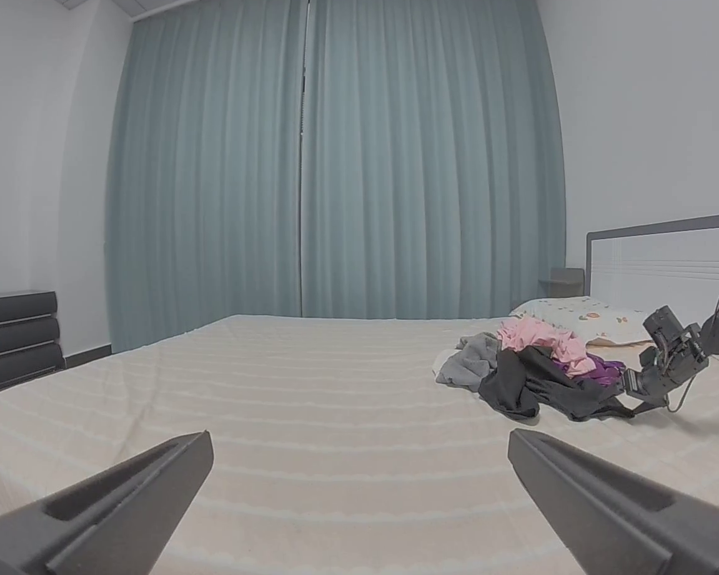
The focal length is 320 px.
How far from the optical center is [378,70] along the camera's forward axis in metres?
1.858

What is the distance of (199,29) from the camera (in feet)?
6.379

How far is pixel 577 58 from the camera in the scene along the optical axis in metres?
1.416

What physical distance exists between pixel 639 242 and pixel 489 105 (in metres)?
1.252

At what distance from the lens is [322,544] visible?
0.291 m

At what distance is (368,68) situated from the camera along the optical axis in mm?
1862

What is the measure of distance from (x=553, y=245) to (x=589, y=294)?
47.9 centimetres

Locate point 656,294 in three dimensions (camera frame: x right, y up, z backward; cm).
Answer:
(119.5, -3.6, -101.7)

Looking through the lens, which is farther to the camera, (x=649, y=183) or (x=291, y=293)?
(x=291, y=293)

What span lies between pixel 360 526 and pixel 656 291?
1407mm

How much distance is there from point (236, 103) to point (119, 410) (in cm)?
210.7

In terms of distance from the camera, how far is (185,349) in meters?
1.009

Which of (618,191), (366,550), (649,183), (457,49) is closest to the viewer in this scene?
(366,550)

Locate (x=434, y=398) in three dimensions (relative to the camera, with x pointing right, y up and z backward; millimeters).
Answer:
(159, -237, -662)

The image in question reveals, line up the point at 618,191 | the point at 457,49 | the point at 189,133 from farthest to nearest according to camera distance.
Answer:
the point at 189,133
the point at 457,49
the point at 618,191

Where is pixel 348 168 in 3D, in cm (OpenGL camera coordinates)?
(-6.6, 73.1, -192.5)

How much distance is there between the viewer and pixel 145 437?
18.09 inches

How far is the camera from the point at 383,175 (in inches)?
75.19

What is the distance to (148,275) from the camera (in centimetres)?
210.9

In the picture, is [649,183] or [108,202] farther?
[108,202]

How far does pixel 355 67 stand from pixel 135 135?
173.8 cm

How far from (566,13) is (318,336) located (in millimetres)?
2367

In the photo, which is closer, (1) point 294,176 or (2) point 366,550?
(2) point 366,550
